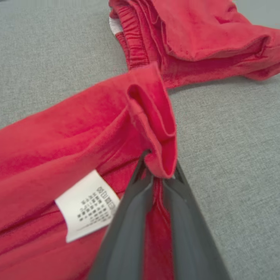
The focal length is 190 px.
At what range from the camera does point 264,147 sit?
150 millimetres

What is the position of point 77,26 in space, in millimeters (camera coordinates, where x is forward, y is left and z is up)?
(229, 74, 136)

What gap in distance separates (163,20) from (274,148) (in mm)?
135

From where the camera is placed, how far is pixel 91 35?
219mm

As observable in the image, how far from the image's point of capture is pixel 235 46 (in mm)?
154

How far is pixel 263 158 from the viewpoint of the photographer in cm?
14.6

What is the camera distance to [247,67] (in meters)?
0.17

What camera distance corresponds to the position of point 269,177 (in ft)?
0.46

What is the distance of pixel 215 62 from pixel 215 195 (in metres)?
0.12

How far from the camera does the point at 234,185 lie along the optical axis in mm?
137

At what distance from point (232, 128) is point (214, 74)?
0.05 meters

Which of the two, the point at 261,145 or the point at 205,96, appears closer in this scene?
the point at 261,145

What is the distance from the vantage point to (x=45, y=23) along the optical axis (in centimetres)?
23.4

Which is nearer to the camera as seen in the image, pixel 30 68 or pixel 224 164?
pixel 224 164

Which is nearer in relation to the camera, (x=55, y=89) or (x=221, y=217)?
(x=221, y=217)

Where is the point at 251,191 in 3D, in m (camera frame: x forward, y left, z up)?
(0.135, -0.081, -0.037)

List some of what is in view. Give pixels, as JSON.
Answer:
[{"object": "white care label", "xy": [88, 206]}]

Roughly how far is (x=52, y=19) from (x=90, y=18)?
4.7cm
